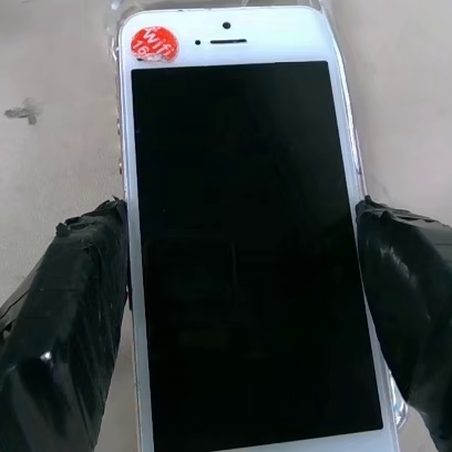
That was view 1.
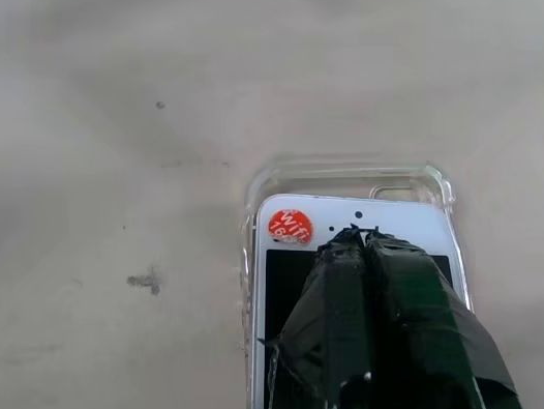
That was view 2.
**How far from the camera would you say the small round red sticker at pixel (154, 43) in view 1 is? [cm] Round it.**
11

